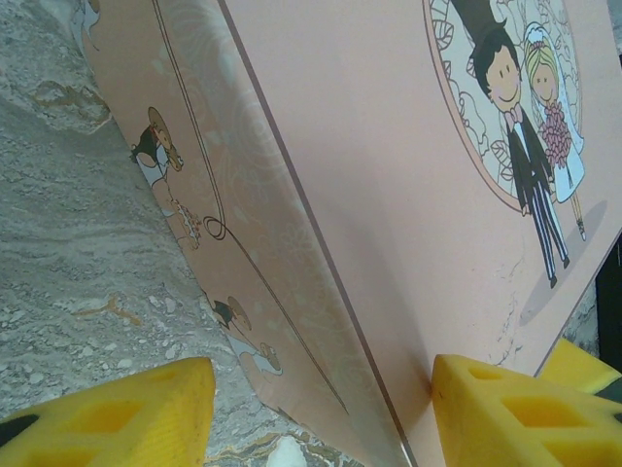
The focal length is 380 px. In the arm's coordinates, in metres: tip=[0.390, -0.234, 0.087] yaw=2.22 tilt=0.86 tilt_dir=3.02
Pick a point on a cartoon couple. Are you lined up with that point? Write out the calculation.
Cartoon couple: at (538, 169)
Where the gripper would land if lowered straight down: (321, 377)
Offset right in the picture ≈ 0.086 m
Offset up in the picture ≈ 0.063 m
Picture right, in the arm's axes = (cos(yaw), sin(yaw)) = (cos(2.22), sin(2.22)) = (-0.605, 0.797)
Picture up, in the arm's axes = (-sin(yaw), cos(yaw)) = (-0.797, -0.605)
Move = offset right · picture right + offset up · picture up = 0.086 · (-0.605, 0.797) + 0.063 · (-0.797, -0.605) = (-0.102, 0.030) m
New position = tip + move = (0.390, -0.234) + (-0.102, 0.030) = (0.288, -0.204) m
Length of the move = √((-0.102)² + 0.030²) = 0.106 m
Lined up (within 0.02 m)? 0.106 ≥ 0.02, so no
